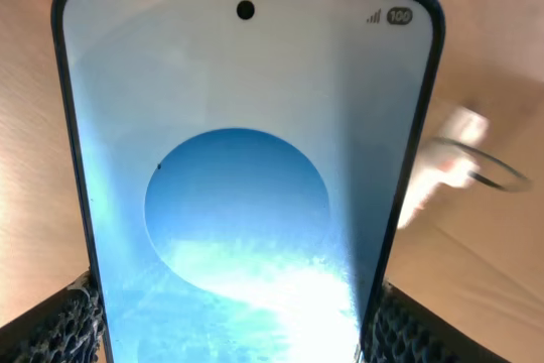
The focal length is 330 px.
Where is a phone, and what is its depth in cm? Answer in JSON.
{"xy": [246, 102], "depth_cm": 7.0}
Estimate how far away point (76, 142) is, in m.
0.074
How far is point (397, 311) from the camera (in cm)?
8.1
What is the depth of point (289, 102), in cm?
6.9
